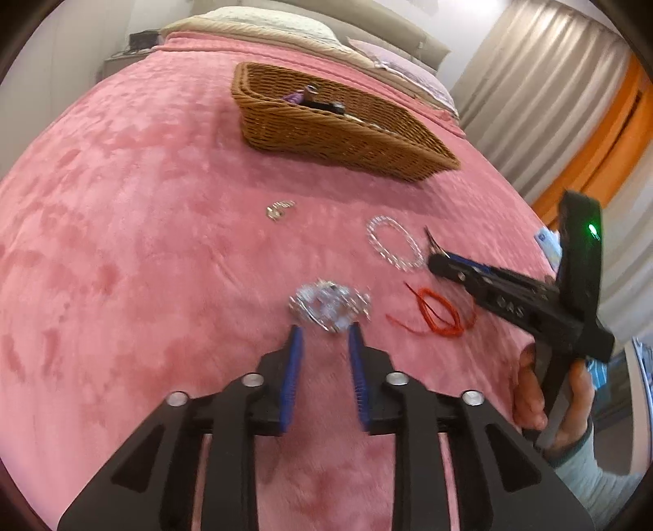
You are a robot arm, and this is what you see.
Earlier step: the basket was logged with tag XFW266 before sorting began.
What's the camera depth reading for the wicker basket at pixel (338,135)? roughly 212 millimeters
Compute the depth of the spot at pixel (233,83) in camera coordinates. roughly 167 millimeters
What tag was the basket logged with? XFW266
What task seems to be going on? picking up jewelry
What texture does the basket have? woven
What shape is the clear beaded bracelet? round
